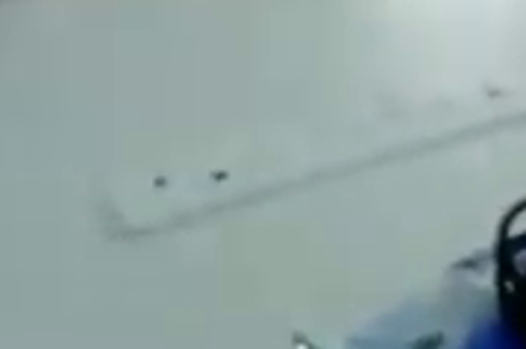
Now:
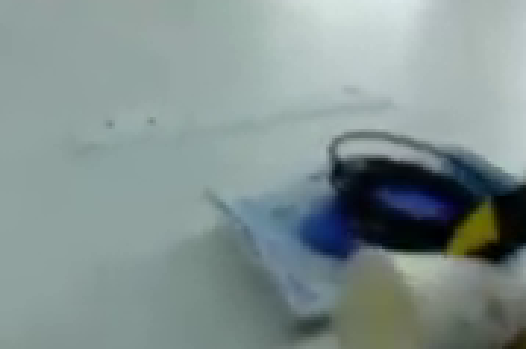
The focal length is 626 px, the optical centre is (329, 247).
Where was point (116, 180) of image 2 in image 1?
[168, 290]
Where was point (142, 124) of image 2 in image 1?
[209, 180]
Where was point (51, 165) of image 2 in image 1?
[79, 267]
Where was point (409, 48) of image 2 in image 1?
out of view
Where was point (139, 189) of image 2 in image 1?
[202, 305]
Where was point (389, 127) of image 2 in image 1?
out of view
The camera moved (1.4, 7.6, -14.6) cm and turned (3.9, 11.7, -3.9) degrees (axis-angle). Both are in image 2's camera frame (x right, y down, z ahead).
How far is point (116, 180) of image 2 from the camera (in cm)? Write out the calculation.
In image 1: (168, 290)
Lens distortion: too large to triangulate
Depth by eye ≈ 40.2 cm
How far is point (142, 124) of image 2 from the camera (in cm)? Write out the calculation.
In image 1: (209, 180)
Lens distortion: too large to triangulate
Depth by eye ≈ 47.2 cm
